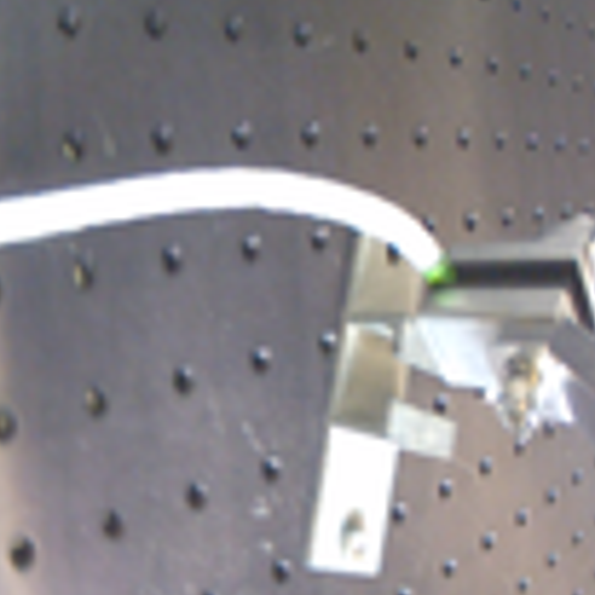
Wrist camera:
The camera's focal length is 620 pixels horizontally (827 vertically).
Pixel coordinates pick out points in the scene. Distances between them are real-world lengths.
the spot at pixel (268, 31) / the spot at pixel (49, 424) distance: 10.6 cm.
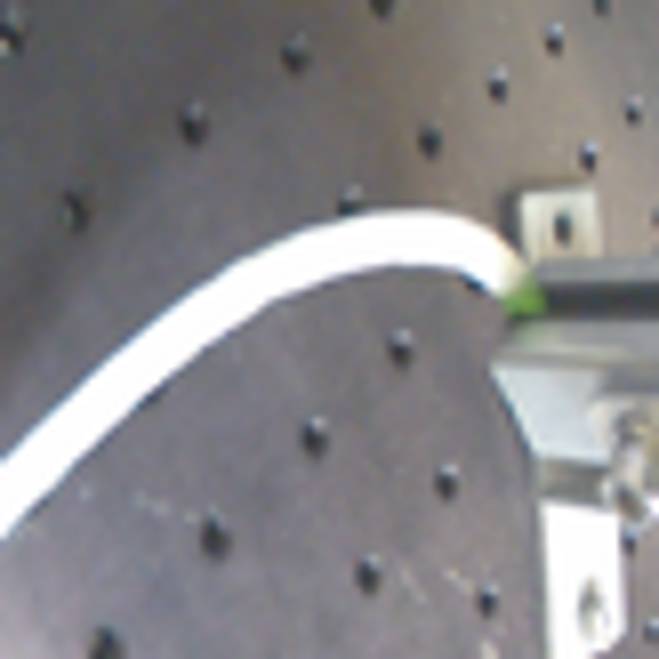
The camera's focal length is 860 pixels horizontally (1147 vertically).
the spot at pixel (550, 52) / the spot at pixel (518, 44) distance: 1.5 cm.
